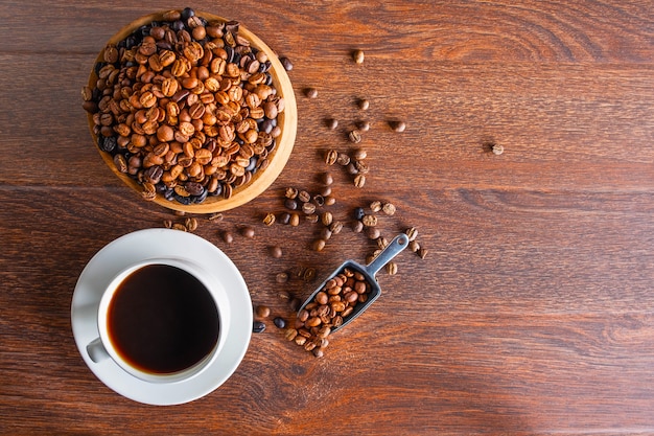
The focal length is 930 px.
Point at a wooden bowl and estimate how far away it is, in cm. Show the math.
Position in the image: (274, 156)
Endpoints: (109, 41), (280, 173)
Size in pixels = sqrt((280 - 109)^2 + (173 - 41)^2) = 216 px
Real size ≈ 17.3 cm
Depth = focal length * real size / size in pixels = 930 * 17.3 / 216 = 74.5 cm
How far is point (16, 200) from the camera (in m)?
0.810
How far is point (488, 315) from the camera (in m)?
0.824
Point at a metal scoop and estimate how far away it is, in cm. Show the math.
Position in the image: (367, 275)
Endpoints: (298, 315), (407, 236)
Size in pixels = sqrt((407 - 298)^2 + (315 - 236)^2) = 135 px
Real size ≈ 11.5 cm
Depth = focal length * real size / size in pixels = 930 * 11.5 / 135 = 79.2 cm
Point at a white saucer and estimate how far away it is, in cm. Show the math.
Position in the image: (148, 250)
Endpoints: (94, 256), (232, 373)
Size in pixels = sqrt((232 - 94)^2 + (373 - 256)^2) = 181 px
Real size ≈ 14.8 cm
Depth = focal length * real size / size in pixels = 930 * 14.8 / 181 = 76.0 cm
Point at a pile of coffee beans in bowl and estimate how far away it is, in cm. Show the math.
Position in the image: (185, 107)
Endpoints: (99, 59), (269, 157)
Size in pixels = sqrt((269 - 99)^2 + (157 - 59)^2) = 196 px
Real size ≈ 14.8 cm
Depth = focal length * real size / size in pixels = 930 * 14.8 / 196 = 70.2 cm
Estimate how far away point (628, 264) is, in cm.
83.1
